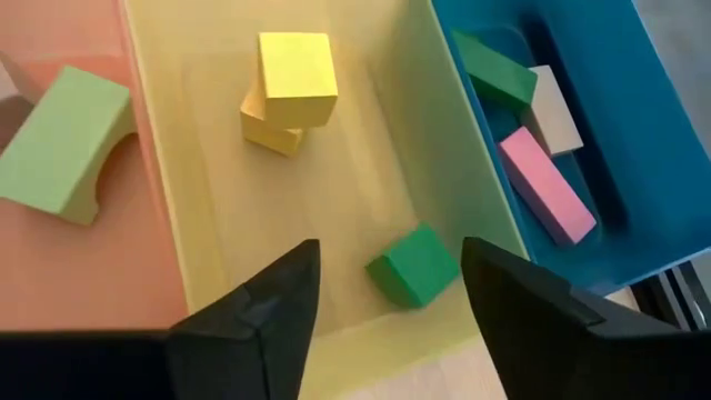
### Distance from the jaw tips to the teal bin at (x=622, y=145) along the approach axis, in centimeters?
12.2 centimeters

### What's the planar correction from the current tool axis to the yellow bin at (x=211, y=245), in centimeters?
left by 8.1 centimeters, then down by 2.7 centimeters

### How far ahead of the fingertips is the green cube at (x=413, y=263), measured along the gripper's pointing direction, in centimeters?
5.4 centimeters

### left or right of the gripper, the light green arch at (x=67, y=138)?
left

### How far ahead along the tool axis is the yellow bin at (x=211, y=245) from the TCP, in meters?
0.062 meters

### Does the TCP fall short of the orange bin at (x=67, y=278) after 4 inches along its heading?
no

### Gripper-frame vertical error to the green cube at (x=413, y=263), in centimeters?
down by 3.3 centimeters

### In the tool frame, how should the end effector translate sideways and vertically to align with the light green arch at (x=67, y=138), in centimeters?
left by 12.8 centimeters, then up by 2.8 centimeters

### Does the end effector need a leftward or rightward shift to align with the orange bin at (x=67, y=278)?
left

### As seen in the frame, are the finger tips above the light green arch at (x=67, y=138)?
no

